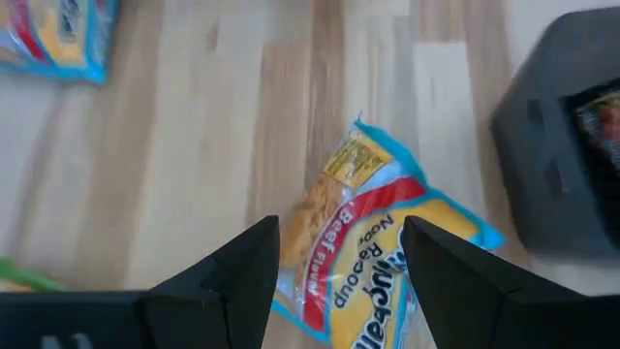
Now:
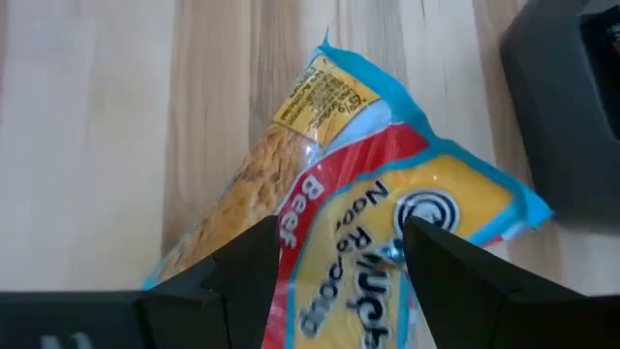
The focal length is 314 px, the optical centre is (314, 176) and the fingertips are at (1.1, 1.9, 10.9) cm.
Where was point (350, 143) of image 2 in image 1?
[371, 189]
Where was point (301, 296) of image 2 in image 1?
[336, 283]
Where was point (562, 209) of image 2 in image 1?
[536, 245]
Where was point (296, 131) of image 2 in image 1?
[337, 179]
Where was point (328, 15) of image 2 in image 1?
[363, 98]
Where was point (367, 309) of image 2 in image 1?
[378, 296]
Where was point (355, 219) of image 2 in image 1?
[372, 238]
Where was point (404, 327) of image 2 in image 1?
[402, 311]
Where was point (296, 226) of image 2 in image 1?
[335, 239]
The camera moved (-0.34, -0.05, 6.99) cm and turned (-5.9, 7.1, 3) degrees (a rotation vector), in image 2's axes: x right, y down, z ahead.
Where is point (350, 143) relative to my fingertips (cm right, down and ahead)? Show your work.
In image 1: (371, 189)
Lens distortion: small
With the camera's turn undone = (371, 189) rotated by (5.9, -7.1, -3) degrees = (331, 155)
Disparity in x = 331 - 350 = -19 px
Pixels from centre = 331 - 314 = 17 px
Depth = (focal length * move right - pixels from centre * move ahead) / disparity = (314 * (-0.34) - 17 * 6.99) / (-19) = (-106.76 - 118.83) / (-19) = -225.59 / (-19) = 11.9 cm
Right of the camera = (x - centre x) * depth / focal length = (350 - 314) * 11.9 / 314 = 1.4 cm
Down from the camera = (y - centre y) * depth / focal length = (143 - 176) * 11.9 / 314 = -1.3 cm
From the fingertips = (right, down, depth) - fingertips = (1.4, -1.3, 11.9) - (1.1, 1.9, 10.9) = (0.3, -3.2, 1.0) cm
Between the fingers? no
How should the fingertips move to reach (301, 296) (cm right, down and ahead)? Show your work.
In image 1: (336, 283)
Lens distortion: small
With the camera's turn undone = (336, 283) rotated by (5.9, -7.1, -3) degrees = (302, 248)
Disparity in y = 248 - 296 = -48 px
Pixels from centre = 248 - 176 = 72 px
Depth = (focal length * move down - pixels from centre * move ahead) / disparity = (314 * (-0.05) - 72 * 6.99) / (-48) = (-15.7 - 503.28) / (-48) = -518.98 / (-48) = 10.8 cm
Right of the camera = (x - centre x) * depth / focal length = (301 - 314) * 10.8 / 314 = -0.4 cm
Down from the camera = (y - centre y) * depth / focal length = (296 - 176) * 10.8 / 314 = 4.1 cm
From the fingertips = (right, down, depth) - fingertips = (-0.4, 4.1, 10.8) - (1.1, 1.9, 10.9) = (-1.5, 2.2, -0.1) cm
Between the fingers? no
